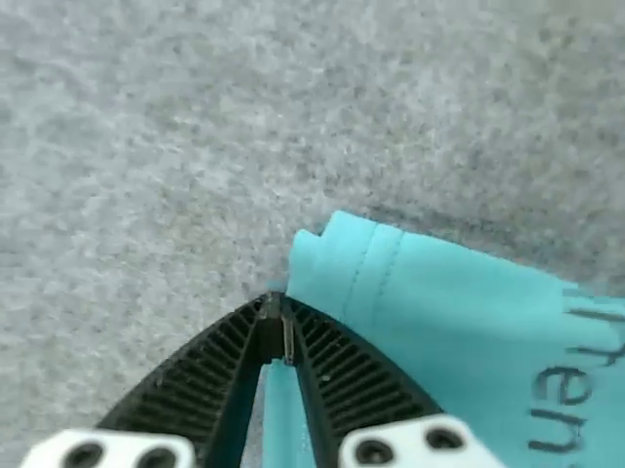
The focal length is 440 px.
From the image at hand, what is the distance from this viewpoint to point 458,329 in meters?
0.115

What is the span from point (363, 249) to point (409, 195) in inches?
0.70

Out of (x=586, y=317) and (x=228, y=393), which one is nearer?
(x=228, y=393)

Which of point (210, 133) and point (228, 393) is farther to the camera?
point (210, 133)

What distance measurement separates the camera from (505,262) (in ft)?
0.365

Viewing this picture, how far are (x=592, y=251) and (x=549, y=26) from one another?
0.181 ft

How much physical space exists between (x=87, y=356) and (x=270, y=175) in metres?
0.075

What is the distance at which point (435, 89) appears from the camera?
4.19 inches

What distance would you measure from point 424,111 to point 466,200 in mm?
24

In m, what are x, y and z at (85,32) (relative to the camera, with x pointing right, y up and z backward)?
(-0.053, 0.048, -0.109)

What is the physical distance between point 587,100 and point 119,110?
0.113m

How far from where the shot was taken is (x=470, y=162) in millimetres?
109

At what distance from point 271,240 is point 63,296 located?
0.061 m

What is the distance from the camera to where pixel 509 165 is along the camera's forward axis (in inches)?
4.29

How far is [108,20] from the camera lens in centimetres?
10.8

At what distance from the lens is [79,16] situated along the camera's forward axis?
10.8cm

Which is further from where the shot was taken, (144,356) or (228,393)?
(144,356)

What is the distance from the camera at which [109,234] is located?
120 mm

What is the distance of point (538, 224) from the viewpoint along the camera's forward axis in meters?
0.112

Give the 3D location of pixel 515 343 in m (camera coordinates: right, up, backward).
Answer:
(0.055, -0.030, -0.115)

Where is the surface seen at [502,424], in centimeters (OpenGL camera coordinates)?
(5.4, -5.3, -12.1)
